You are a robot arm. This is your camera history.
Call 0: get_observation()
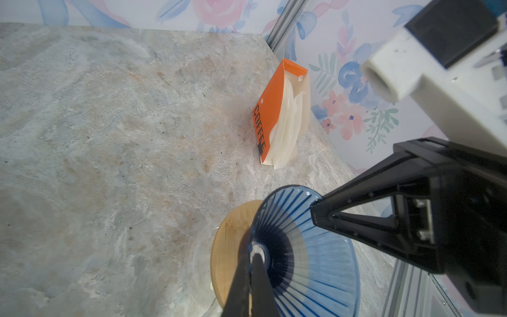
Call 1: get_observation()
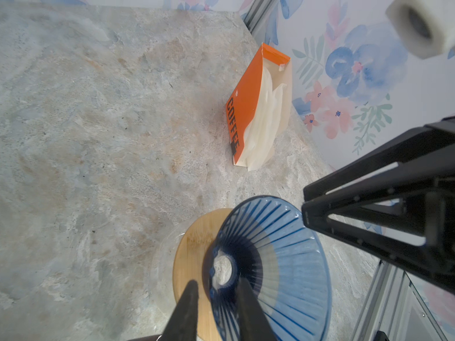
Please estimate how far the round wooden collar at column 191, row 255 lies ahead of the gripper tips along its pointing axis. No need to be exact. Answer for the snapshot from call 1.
5 centimetres
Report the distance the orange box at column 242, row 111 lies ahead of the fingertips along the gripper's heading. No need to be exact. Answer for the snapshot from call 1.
28 centimetres
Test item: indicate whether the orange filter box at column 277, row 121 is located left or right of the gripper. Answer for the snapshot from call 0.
right
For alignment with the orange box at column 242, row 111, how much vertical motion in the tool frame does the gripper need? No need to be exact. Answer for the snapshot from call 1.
up 3 centimetres
